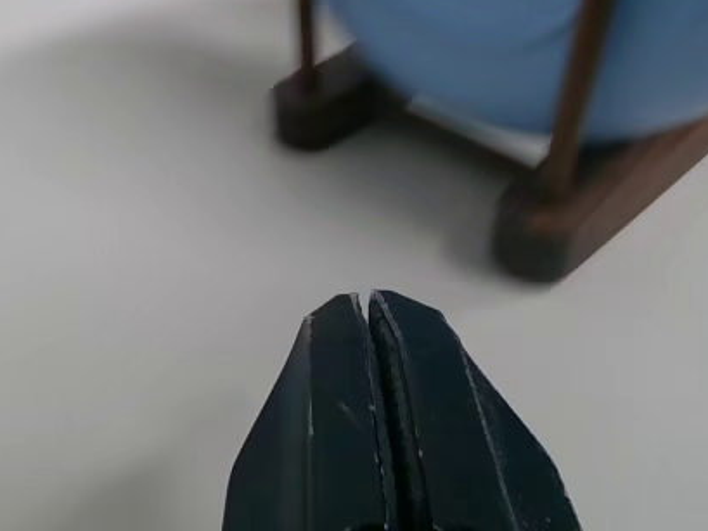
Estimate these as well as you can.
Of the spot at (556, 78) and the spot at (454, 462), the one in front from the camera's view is the spot at (454, 462).
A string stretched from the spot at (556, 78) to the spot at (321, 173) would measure 0.08 m.
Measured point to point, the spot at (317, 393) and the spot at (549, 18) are 0.11 m apart.
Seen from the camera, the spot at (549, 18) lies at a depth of 0.15 m.
